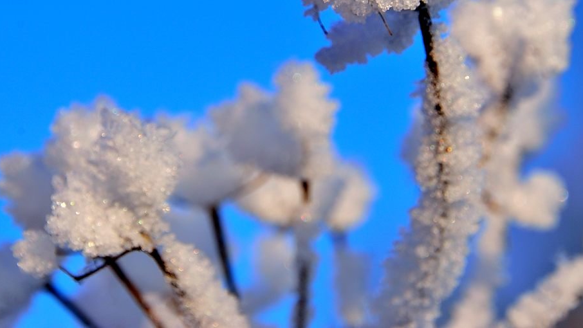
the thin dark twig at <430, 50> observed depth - 0.074 meters
